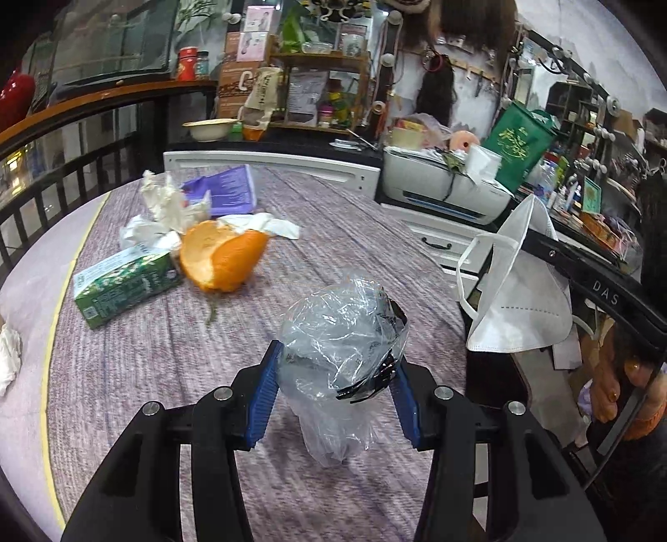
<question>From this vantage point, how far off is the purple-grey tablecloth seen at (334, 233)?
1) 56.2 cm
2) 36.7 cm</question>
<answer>2)</answer>
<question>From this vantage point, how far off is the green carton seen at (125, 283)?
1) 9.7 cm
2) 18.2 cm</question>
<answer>2)</answer>
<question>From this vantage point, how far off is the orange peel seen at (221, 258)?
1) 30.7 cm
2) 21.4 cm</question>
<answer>2)</answer>
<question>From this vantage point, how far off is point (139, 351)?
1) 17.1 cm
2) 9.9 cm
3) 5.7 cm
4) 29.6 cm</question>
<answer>1)</answer>
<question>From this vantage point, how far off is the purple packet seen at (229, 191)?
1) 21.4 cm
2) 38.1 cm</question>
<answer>2)</answer>
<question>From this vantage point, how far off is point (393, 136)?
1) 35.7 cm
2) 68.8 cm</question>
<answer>2)</answer>
